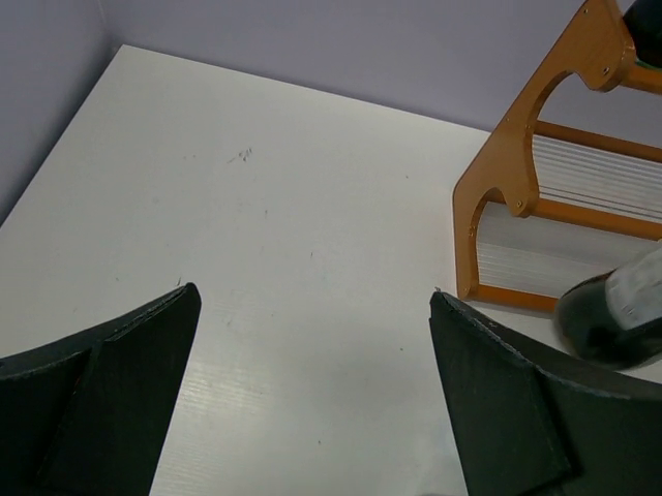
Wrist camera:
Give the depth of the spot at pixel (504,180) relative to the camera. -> 465 millimeters.
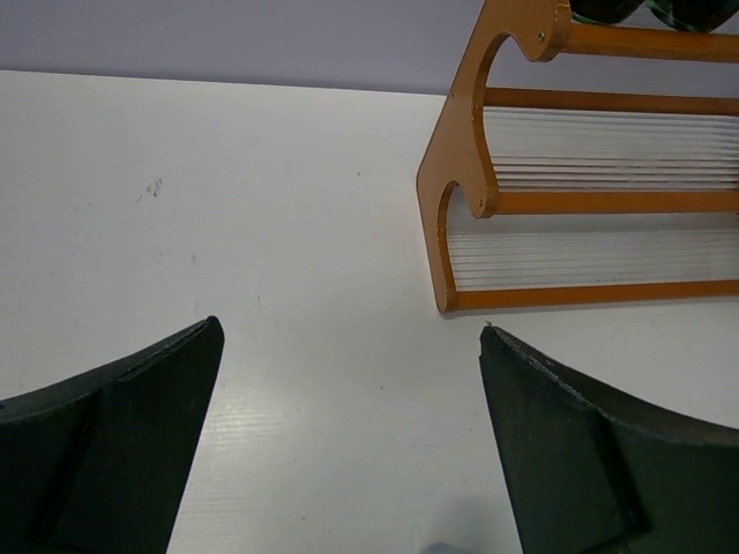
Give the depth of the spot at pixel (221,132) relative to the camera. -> 574 millimeters.
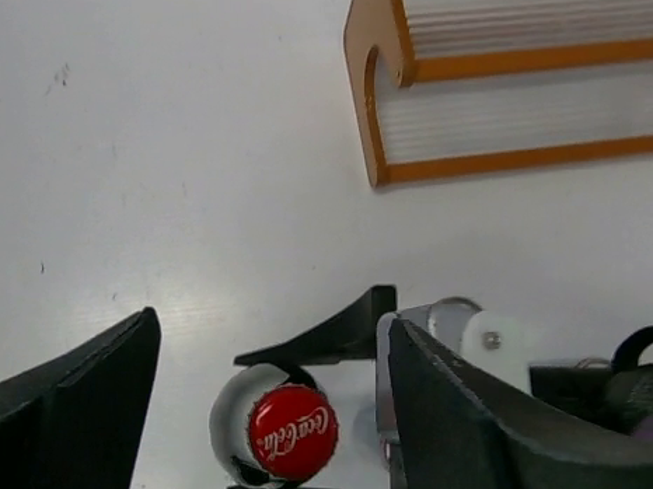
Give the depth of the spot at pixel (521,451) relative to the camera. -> 65 millimeters.
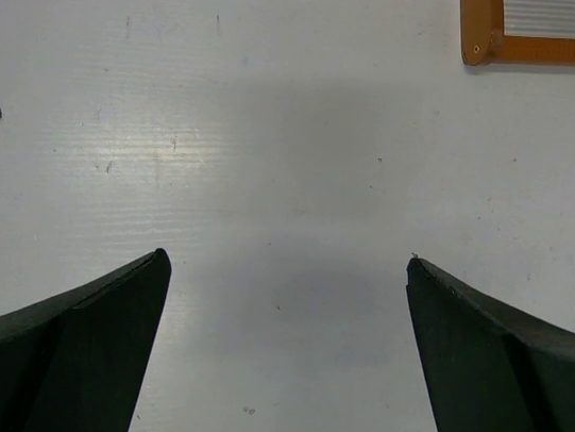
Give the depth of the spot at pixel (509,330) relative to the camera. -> 82 millimeters.
